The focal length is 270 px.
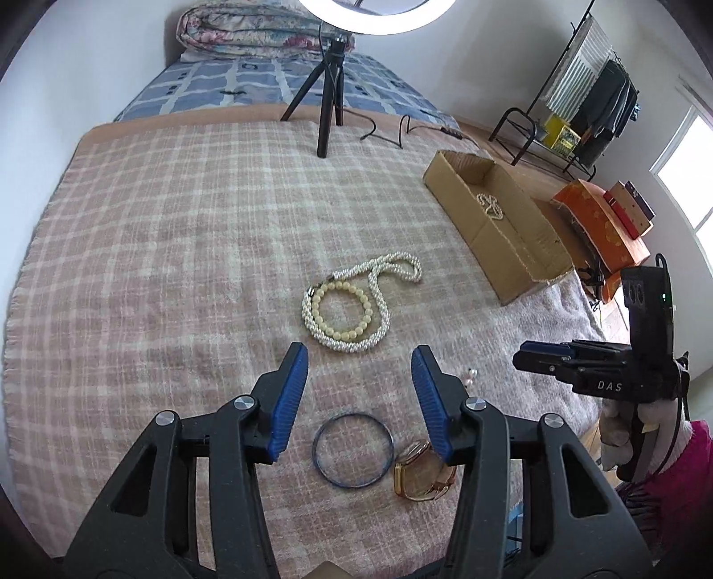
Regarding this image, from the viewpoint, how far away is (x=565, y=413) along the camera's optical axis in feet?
0.87

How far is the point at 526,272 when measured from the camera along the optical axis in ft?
0.94

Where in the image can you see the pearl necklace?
(351, 343)

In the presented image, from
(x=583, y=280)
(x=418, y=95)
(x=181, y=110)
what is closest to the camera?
(x=181, y=110)

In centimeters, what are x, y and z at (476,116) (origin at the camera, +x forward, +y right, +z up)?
(180.1, 96.4, 133.9)

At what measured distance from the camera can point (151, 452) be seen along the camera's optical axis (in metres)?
0.05

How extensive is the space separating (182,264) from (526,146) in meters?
2.07

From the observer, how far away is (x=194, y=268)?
23.9cm

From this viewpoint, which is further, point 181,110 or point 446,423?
point 181,110

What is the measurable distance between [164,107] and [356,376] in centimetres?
69.7

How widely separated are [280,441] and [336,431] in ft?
0.49

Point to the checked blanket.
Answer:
[178,249]

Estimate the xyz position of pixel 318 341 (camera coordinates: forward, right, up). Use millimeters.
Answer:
(242, -35, -55)

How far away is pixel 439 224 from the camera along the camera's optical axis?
37.6cm

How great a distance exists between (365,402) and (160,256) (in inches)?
9.84

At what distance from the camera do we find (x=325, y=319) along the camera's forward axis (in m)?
0.25

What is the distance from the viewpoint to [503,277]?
0.32 meters

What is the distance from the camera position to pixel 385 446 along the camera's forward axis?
20.6 centimetres

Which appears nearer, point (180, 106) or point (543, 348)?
point (543, 348)
